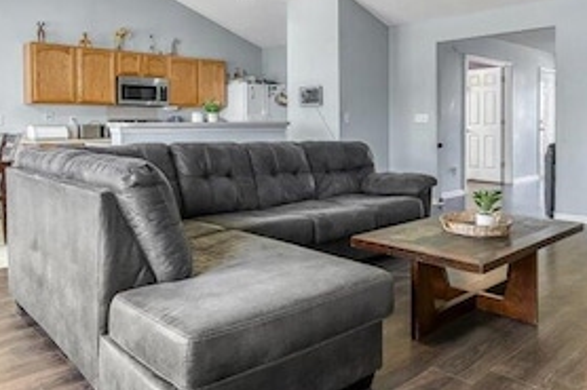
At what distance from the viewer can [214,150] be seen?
3.77 meters

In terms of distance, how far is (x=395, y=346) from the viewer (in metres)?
2.90

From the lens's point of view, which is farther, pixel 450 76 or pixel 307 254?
pixel 450 76

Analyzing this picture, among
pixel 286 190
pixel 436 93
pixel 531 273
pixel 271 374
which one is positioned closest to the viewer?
pixel 271 374

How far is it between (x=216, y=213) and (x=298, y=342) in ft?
5.88

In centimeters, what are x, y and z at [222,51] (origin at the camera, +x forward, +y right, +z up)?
(832, -113, 227)

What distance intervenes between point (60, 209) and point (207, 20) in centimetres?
641

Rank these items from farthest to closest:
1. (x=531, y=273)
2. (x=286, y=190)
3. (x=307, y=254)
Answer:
(x=286, y=190), (x=531, y=273), (x=307, y=254)

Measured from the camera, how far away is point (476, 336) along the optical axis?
306 centimetres

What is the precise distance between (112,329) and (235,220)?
1572 mm

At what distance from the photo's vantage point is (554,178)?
252 inches

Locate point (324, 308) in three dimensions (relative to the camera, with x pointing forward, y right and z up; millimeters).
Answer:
(2075, 88, -379)

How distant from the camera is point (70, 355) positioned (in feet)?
7.73

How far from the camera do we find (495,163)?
30.3ft

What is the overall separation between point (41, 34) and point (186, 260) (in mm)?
5370

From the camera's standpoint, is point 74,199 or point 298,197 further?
point 298,197

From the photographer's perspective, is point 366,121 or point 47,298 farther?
point 366,121

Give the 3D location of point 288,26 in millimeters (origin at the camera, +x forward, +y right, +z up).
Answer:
(7025, -92, 2241)

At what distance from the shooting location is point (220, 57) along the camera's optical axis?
27.2 ft

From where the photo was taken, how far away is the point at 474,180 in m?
9.46

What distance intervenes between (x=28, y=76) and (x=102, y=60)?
1.00 meters

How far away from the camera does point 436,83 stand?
6.91 meters

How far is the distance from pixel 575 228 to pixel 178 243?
231 centimetres
